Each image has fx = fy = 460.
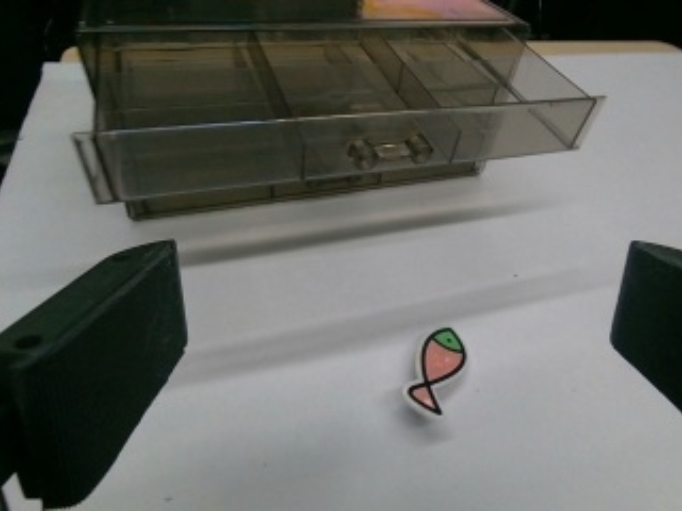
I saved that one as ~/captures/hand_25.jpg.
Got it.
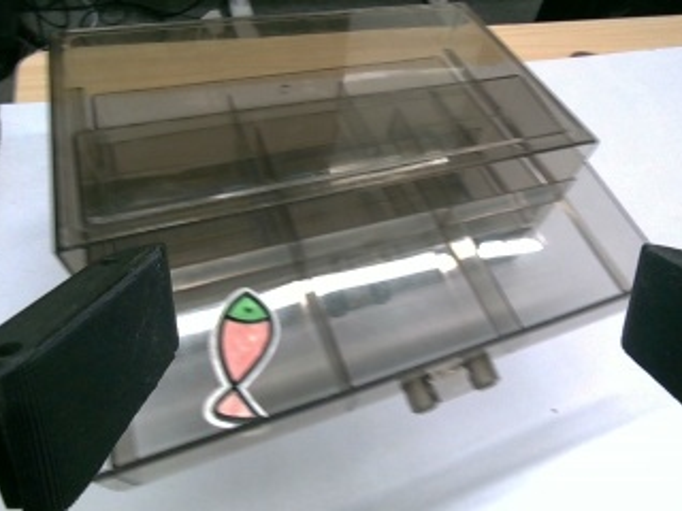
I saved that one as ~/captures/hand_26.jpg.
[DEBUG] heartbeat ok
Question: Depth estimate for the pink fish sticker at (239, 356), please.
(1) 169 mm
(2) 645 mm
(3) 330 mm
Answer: 1

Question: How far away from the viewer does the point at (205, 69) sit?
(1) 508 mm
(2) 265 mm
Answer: 2

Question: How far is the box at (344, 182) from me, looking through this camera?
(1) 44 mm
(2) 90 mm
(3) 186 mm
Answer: 3

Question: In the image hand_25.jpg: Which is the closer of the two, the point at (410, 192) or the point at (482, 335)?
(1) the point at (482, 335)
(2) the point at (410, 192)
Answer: 1

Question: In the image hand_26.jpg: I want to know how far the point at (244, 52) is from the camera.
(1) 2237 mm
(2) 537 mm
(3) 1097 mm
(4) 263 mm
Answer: 4

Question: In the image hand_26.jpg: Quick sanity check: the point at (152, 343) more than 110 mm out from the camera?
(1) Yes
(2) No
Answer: 2

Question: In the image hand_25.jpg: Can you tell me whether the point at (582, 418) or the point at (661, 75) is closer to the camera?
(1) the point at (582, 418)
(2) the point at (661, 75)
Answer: 1

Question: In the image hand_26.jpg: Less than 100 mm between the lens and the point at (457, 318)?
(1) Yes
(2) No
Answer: 2

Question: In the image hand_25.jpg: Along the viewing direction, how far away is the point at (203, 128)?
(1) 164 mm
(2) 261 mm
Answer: 1

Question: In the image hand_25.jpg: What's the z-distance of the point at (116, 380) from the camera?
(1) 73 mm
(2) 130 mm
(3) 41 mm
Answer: 1

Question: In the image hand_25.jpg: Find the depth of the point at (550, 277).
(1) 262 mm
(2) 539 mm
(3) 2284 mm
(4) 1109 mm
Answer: 1

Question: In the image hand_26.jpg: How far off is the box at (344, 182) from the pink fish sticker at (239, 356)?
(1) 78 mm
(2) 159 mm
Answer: 1

